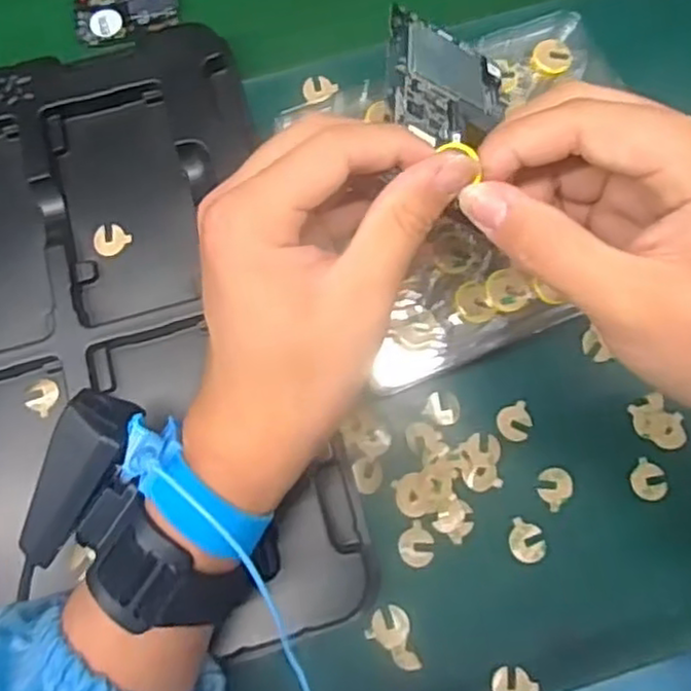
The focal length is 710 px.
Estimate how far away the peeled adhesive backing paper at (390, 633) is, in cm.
34.3
